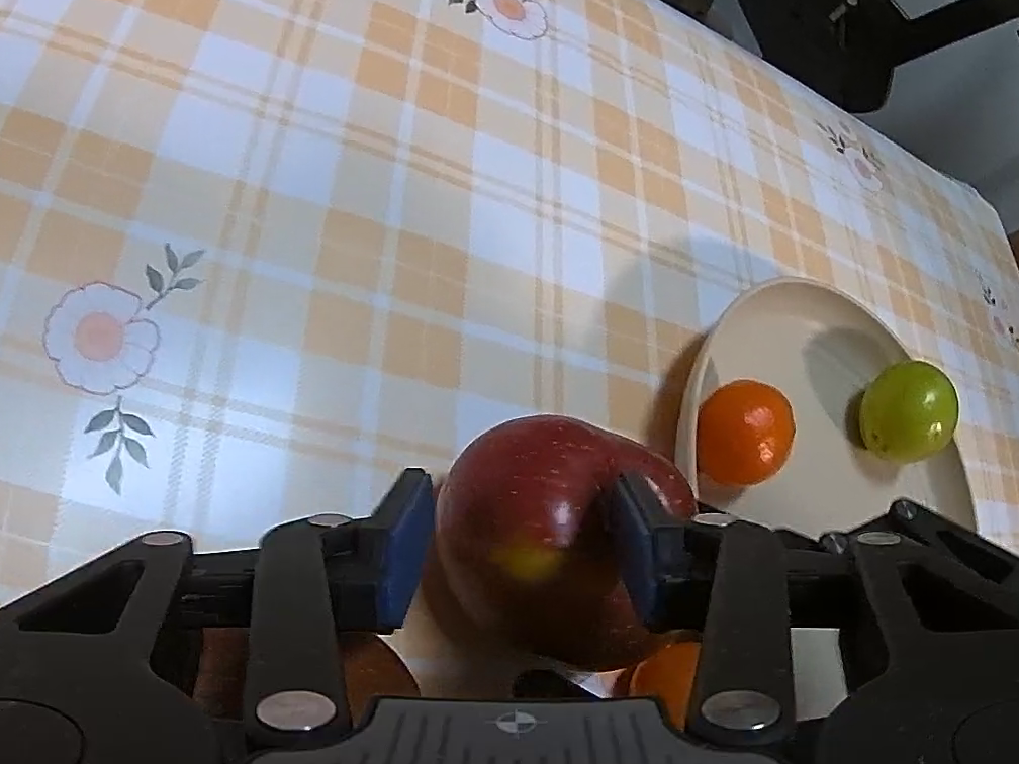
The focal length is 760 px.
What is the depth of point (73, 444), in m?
0.157
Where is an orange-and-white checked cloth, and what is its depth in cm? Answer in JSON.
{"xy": [171, 165], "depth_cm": 20.2}
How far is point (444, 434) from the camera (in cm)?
21.5
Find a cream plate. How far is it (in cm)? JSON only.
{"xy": [795, 333], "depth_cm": 30.6}
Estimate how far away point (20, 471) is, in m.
0.147
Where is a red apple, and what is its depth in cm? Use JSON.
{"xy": [525, 544], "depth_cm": 14.7}
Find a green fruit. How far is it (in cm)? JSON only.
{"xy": [913, 407], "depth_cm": 28.8}
